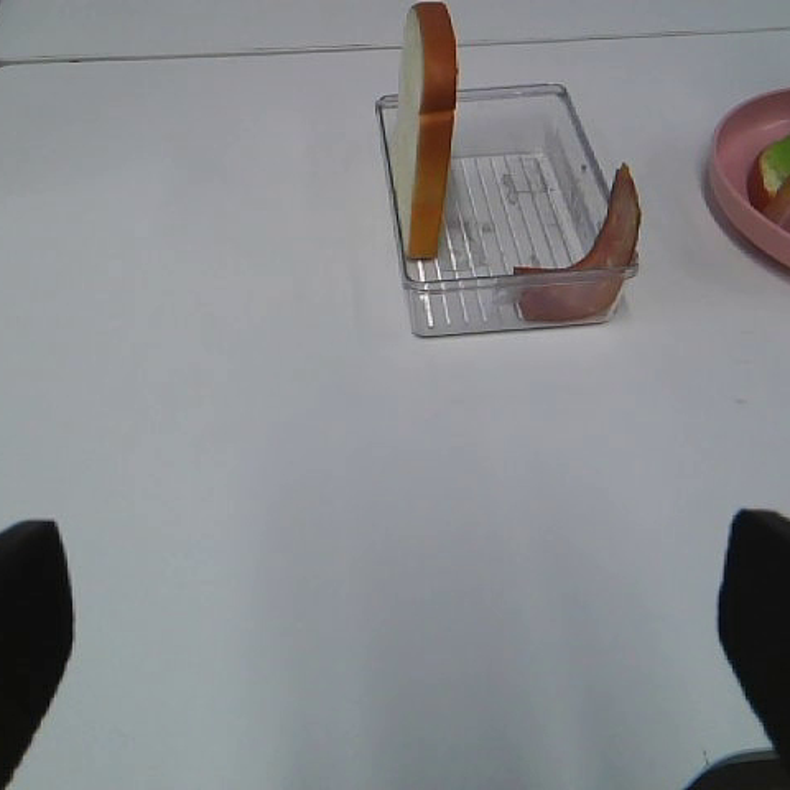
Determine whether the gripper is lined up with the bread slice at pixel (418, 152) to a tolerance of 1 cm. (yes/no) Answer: No
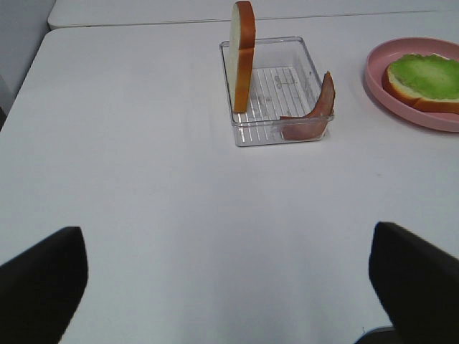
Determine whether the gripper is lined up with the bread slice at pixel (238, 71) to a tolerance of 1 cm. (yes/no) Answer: No
